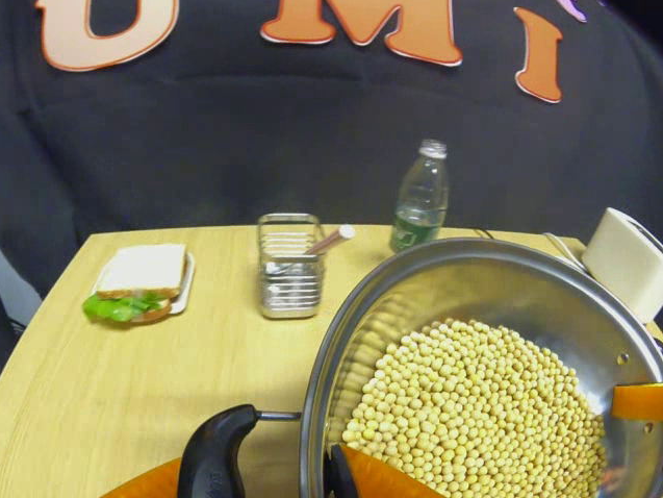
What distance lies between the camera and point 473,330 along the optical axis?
229mm

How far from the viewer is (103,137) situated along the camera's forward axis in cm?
45.3

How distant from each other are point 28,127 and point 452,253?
667mm

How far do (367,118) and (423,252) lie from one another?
1.486ft

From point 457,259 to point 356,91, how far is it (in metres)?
0.449

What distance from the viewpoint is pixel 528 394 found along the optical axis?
7.40 inches

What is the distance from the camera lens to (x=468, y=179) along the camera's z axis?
0.678m

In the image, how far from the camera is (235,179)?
23.36 inches

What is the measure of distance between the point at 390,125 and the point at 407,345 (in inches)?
19.67

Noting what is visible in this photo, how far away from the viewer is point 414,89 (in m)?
0.535

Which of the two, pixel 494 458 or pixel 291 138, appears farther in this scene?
pixel 291 138

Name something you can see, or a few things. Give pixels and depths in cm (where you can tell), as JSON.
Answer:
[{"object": "steel pot", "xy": [481, 280], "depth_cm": 22.1}, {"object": "wire basket", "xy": [290, 268]}, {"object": "wooden table", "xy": [119, 404]}, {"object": "sandwich", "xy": [138, 280]}]

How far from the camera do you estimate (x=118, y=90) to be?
405 millimetres

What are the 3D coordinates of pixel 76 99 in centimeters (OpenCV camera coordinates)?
(-39.4, -31.1, 38.2)

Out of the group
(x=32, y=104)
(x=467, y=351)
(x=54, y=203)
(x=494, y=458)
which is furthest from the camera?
(x=54, y=203)

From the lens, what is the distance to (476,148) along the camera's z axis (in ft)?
2.085

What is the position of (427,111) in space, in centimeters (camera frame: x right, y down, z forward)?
(19.2, -29.6, 57.0)
